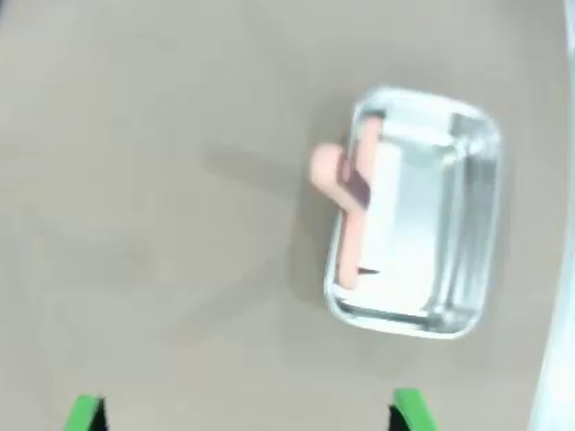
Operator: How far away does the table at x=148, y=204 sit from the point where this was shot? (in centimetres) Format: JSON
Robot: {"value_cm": 41.5}
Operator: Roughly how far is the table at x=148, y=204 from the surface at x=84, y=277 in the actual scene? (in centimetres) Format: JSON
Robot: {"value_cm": 8.4}
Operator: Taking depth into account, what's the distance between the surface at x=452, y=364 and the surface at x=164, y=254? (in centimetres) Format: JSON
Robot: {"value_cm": 27.4}
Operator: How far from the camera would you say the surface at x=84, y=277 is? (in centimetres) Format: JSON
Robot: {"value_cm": 40.3}
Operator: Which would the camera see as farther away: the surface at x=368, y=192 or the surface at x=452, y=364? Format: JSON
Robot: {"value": "surface at x=452, y=364"}
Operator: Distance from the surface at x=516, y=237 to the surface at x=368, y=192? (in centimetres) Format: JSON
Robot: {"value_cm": 17.9}
